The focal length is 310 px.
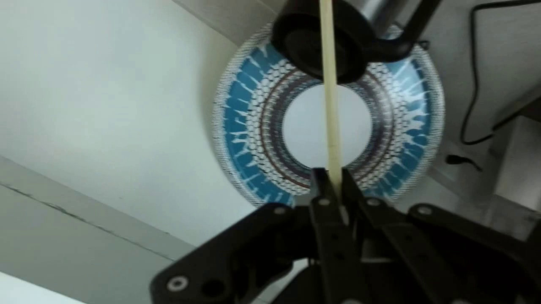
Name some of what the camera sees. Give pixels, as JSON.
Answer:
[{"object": "stick", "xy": [331, 105]}]

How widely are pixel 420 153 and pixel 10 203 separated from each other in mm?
704

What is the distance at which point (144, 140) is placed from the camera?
0.58 metres

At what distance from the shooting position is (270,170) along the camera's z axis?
0.61 m

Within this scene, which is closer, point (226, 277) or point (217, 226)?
point (226, 277)

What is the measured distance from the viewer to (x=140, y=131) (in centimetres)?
57.5

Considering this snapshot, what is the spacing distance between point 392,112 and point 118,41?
0.51m

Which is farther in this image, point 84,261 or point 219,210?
point 219,210

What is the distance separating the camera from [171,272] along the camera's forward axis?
0.286 ft

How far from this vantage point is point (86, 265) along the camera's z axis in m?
0.48

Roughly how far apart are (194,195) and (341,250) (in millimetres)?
551

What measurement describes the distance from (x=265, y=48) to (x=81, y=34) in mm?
319

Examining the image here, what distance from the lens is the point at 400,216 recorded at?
121mm

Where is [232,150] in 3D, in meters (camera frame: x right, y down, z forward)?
(-0.077, -0.005, 0.592)

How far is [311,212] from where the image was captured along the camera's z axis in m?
0.12

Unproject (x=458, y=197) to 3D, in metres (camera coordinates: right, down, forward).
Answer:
(0.480, 0.114, 0.802)

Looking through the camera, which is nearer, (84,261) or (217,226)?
(84,261)

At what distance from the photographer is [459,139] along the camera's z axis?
72.8cm
